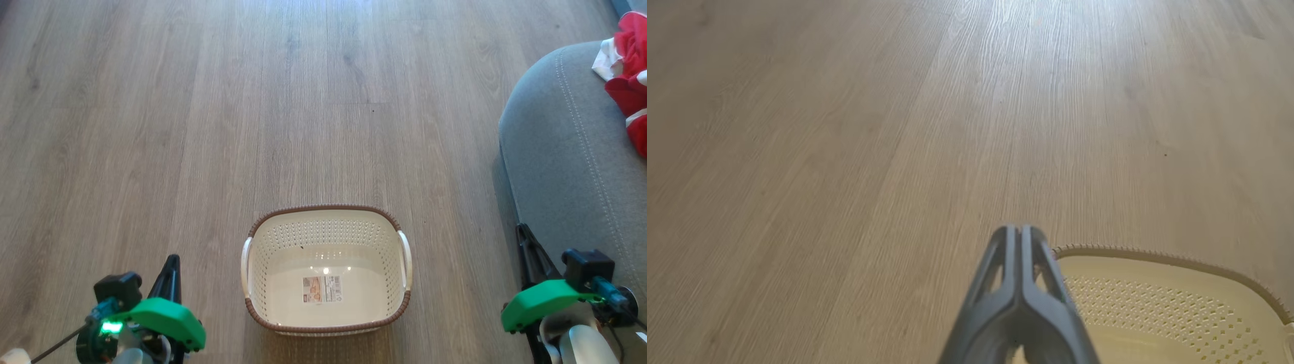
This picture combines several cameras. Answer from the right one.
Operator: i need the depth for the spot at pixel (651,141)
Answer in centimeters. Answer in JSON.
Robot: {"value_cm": 67.9}
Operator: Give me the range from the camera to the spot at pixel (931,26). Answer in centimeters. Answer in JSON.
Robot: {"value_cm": 96.3}
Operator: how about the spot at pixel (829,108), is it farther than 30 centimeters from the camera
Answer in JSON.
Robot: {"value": true}
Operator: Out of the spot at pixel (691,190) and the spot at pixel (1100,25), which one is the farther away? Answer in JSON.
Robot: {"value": "spot at pixel (1100,25)"}
